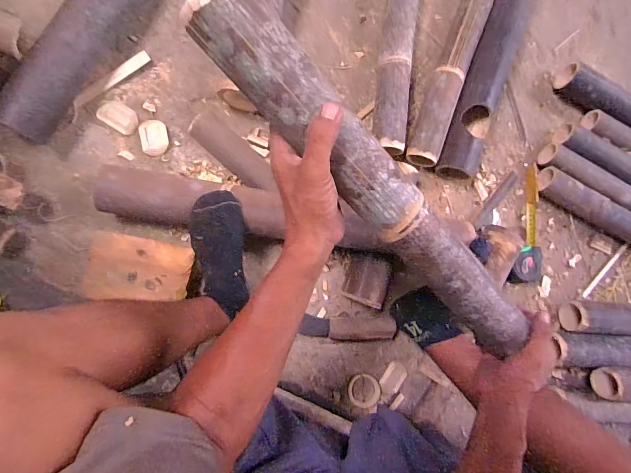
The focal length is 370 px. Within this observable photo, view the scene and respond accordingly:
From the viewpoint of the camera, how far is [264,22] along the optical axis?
11.32 inches

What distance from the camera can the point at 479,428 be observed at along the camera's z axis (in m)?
0.477

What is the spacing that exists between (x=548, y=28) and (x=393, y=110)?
0.490 m

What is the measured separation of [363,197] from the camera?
36.4 centimetres

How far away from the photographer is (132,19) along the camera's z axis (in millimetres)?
642

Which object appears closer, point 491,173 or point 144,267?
point 144,267

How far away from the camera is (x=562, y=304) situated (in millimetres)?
821

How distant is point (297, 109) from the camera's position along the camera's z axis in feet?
1.028

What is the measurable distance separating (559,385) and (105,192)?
981mm

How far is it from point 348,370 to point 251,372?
420 millimetres

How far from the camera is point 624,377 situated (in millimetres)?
748

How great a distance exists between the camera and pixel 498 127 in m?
0.813

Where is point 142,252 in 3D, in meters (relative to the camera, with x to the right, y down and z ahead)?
(-0.290, 0.027, 0.616)

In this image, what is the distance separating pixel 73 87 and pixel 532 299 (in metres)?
1.014

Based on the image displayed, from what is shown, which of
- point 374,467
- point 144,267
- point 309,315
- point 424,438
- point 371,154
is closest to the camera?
point 371,154

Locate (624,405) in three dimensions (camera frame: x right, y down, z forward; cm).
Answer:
(63.6, 34.8, 75.5)

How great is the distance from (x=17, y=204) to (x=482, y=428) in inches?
29.84

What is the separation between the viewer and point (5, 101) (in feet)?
1.947

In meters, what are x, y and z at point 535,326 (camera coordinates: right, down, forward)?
(0.291, 0.119, 0.486)

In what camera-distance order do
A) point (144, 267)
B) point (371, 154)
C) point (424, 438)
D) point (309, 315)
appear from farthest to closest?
point (309, 315), point (144, 267), point (424, 438), point (371, 154)

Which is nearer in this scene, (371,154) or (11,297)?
(371,154)

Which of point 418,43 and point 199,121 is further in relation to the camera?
point 418,43

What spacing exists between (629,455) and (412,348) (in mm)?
355
